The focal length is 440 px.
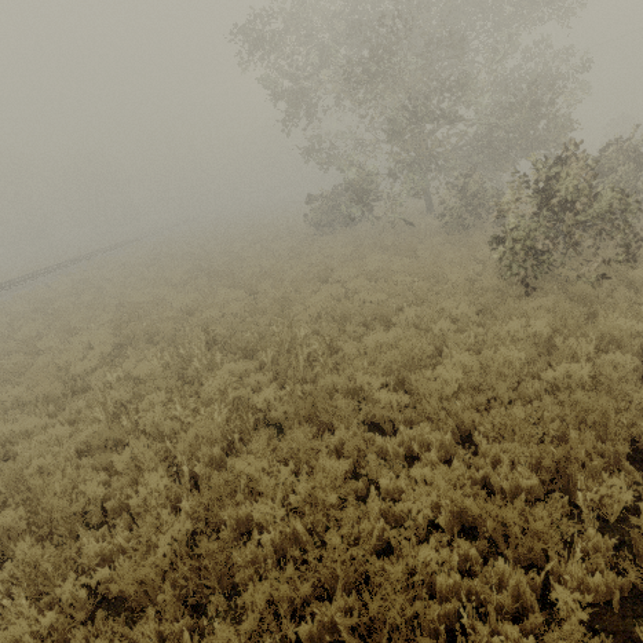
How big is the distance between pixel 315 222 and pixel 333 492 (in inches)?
842

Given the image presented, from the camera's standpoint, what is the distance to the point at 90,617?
4.67m

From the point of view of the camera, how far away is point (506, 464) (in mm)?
4985

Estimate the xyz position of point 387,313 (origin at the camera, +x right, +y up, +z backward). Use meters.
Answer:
(1.52, 0.20, -10.02)

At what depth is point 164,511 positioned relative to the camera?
5.35 meters

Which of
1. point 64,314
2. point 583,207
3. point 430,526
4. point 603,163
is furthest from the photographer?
point 64,314

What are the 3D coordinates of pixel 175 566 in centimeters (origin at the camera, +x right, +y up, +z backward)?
(-146, -246, -456)

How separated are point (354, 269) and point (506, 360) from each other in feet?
26.3

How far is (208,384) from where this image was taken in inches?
318

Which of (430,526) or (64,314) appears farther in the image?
(64,314)

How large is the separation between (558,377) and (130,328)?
10798mm

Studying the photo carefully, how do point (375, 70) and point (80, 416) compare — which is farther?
point (375, 70)

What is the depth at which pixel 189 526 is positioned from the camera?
15.9 feet

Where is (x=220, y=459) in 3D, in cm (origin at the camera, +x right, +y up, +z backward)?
(-144, -198, -649)

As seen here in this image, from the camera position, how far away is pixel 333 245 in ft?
69.4

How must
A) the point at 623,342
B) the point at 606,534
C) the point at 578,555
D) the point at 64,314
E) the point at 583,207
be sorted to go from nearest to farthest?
the point at 578,555 → the point at 606,534 → the point at 623,342 → the point at 583,207 → the point at 64,314

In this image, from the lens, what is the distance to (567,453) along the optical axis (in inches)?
196

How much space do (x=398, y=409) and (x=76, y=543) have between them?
177 inches

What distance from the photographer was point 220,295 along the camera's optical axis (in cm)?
1449

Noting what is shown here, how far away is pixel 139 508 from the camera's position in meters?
5.69
